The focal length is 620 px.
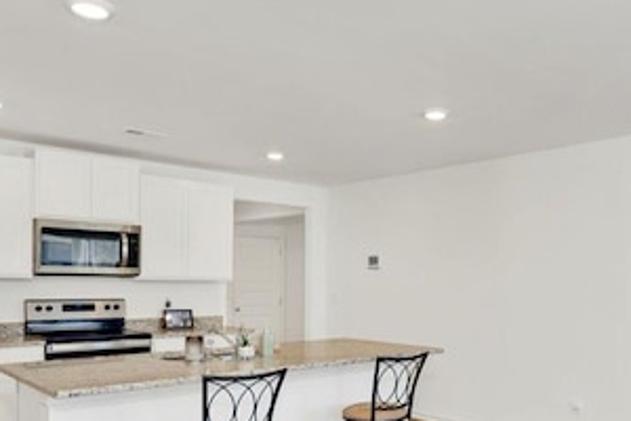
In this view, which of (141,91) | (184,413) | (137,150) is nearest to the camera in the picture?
(184,413)

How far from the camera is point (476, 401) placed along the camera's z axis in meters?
5.26

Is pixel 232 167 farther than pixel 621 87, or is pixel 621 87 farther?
pixel 232 167

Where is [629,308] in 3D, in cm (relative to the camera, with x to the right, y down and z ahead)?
(234, 72, 422)

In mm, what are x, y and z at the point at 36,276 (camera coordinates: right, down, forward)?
(-2141, 561, 5293)

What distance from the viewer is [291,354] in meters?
3.72

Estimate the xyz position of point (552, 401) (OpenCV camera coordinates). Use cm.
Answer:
(193, 155, 464)

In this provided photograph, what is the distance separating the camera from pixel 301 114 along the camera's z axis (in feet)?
14.1

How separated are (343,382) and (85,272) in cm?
250

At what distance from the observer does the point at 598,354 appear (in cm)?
437

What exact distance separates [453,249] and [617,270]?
65.6 inches

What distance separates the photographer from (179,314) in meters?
6.07

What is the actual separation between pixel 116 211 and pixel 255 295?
11.7 ft

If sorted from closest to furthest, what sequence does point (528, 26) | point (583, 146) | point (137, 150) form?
point (528, 26) < point (583, 146) < point (137, 150)

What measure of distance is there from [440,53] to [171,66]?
55.3 inches

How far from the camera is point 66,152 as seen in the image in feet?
17.4

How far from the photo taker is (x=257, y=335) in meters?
3.86

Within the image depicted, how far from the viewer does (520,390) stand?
4899mm

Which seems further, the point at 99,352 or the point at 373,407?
the point at 99,352

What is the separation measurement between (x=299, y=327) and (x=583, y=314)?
4754 millimetres

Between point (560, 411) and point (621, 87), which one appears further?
point (560, 411)

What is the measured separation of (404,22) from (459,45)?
35cm

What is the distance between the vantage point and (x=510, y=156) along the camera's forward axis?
5224 millimetres
